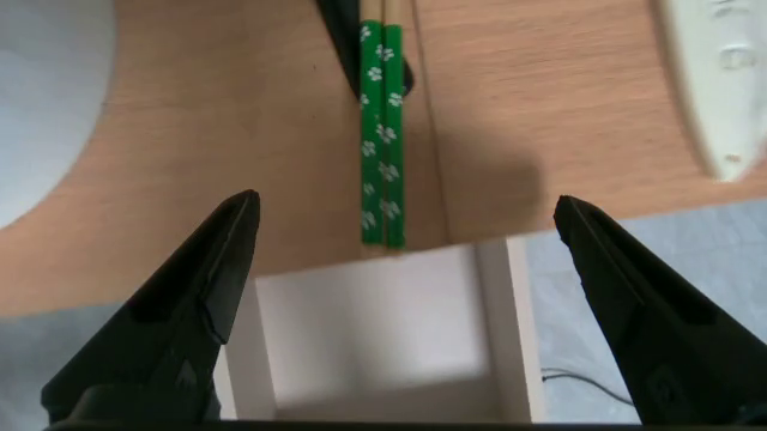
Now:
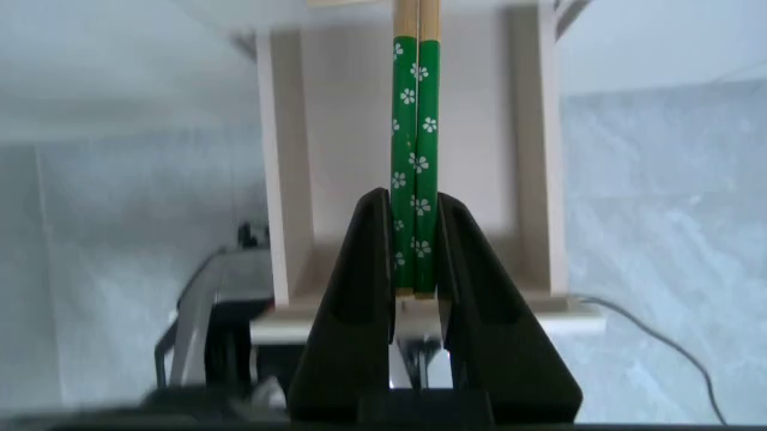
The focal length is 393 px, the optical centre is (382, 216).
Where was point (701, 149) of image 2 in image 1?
[643, 218]
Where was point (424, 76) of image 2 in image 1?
moved
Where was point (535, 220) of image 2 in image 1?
[510, 373]
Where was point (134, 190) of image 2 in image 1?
[55, 318]
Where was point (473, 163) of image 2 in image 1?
[438, 301]
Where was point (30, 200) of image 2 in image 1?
out of view
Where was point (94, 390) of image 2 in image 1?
out of view
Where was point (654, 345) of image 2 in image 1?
[623, 408]
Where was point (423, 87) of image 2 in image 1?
moved
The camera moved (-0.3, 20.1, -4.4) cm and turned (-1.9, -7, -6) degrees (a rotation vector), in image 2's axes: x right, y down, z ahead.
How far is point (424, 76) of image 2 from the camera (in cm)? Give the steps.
In image 1: it moved, so can't triangulate
Estimated depth ~ 13.6 cm
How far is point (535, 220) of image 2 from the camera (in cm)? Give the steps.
In image 1: (510, 373)
Lens distortion: small
Without the rotation = (510, 373) rotated by (1.9, 7, 6) degrees = (546, 380)
Parallax in y = 380 - 220 = 160 px
Pixels from centre = 380 - 216 = 164 px
Depth = (focal length * move down - pixels from centre * move ahead) / parallax = (393 * 20.1 - 164 * (-4.4)) / 160 = (7899.3 - (-721.6)) / 160 = 8620.9 / 160 = 53.9 cm
